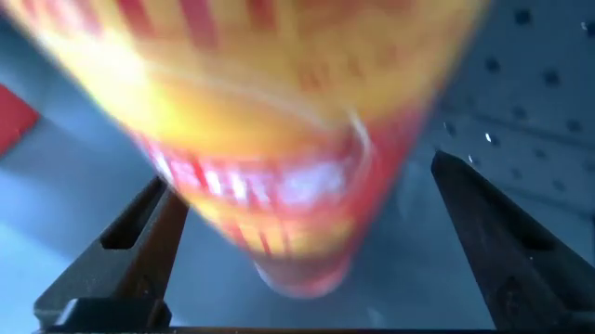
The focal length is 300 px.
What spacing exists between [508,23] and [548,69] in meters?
0.030

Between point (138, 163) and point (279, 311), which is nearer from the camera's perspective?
point (279, 311)

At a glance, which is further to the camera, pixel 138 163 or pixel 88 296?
pixel 138 163

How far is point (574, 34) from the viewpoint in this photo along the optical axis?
121 millimetres

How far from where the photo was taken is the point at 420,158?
24.5 centimetres

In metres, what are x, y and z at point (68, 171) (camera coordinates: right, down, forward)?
(-0.203, 0.004, 0.270)

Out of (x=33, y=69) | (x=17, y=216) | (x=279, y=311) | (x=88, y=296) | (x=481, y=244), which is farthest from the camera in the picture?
(x=33, y=69)

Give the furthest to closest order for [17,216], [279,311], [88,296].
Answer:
[17,216] > [279,311] > [88,296]

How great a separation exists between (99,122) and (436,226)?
0.313 m

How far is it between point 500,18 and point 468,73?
3.3 cm

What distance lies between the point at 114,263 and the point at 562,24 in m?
0.174

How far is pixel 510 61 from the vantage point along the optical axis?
141 millimetres

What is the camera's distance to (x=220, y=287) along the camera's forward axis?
20.6cm

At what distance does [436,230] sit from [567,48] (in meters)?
0.134

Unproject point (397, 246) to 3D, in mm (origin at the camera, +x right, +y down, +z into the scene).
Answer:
(72, 57, 216)

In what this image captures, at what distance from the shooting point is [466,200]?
9.8 cm

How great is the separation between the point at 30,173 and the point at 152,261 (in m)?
0.279

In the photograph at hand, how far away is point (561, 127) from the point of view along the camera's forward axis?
16.0 cm

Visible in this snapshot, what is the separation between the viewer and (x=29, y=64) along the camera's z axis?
13.16 inches

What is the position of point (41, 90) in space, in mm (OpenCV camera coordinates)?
(-264, -79, 315)

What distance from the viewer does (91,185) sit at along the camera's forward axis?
0.260 metres

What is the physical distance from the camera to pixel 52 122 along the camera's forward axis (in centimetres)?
29.6

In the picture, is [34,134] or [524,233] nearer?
[524,233]
